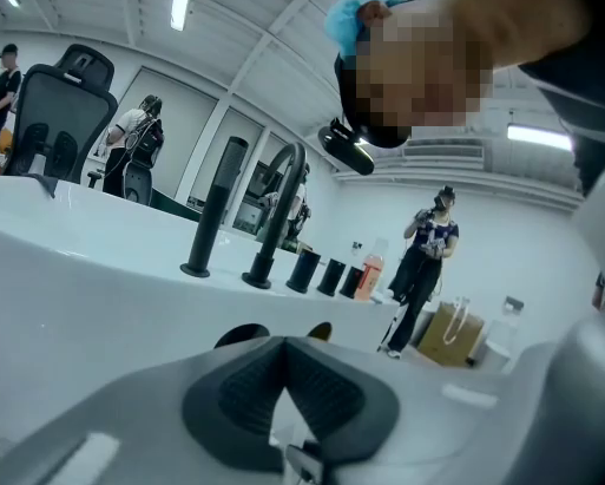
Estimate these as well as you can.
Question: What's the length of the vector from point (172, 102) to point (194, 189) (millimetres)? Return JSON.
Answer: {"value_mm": 1576}

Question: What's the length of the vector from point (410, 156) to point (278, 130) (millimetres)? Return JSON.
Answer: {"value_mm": 2454}

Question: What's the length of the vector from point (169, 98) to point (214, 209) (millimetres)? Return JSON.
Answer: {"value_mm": 3541}

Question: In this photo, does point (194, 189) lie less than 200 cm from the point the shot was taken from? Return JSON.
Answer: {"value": false}

